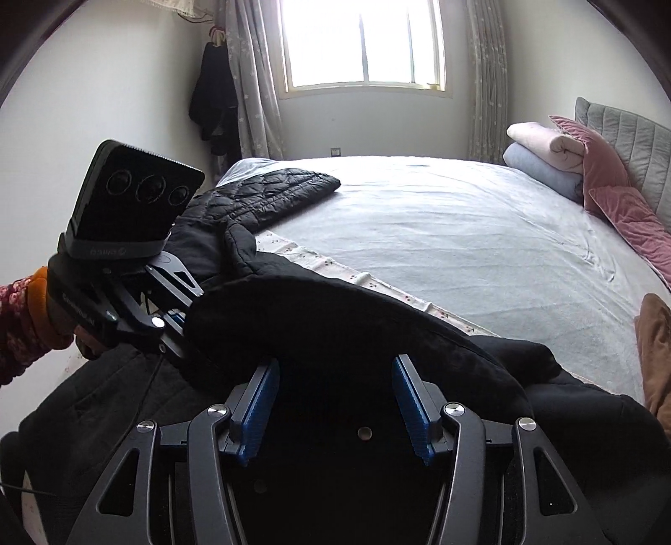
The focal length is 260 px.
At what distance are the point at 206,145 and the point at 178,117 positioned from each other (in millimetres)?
410

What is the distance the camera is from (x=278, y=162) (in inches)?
43.87

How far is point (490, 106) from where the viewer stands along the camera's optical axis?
1.466 m

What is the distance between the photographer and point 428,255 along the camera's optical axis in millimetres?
438

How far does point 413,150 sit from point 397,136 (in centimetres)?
18.6

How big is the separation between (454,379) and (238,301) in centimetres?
12.4

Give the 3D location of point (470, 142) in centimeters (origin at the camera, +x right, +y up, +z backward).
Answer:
(118.6, 135.6, -178.2)

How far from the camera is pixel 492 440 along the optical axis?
0.064 m

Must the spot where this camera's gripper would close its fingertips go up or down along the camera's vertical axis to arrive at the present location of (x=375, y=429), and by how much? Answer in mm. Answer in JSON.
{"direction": "down", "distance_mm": 68}

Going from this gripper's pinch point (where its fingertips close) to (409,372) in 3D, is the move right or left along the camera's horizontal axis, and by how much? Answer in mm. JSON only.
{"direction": "right", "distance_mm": 29}

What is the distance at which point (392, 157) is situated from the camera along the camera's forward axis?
1.105m

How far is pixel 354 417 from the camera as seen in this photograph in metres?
0.190

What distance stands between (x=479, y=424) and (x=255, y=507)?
187 millimetres

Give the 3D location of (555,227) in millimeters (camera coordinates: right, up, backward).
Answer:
(644, 200, -541)

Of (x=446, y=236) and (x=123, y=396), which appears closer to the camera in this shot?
(x=123, y=396)

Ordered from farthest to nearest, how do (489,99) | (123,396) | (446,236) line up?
(489,99), (446,236), (123,396)

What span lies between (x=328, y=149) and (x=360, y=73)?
76.6 centimetres

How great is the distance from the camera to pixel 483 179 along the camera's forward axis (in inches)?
33.24

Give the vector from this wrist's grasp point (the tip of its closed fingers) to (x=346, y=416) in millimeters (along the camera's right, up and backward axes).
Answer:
(7, -59, -62)

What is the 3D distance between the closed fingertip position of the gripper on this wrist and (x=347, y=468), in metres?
0.108

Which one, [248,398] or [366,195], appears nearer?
[248,398]

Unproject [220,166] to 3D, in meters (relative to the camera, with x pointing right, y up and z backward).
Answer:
(-0.939, 1.054, -1.773)

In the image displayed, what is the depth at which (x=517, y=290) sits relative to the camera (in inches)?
13.75

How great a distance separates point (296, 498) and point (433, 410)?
0.506 feet

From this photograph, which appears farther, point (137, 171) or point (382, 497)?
point (382, 497)

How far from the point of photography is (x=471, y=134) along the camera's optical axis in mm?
1749

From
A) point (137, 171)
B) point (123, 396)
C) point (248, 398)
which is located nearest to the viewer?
point (248, 398)
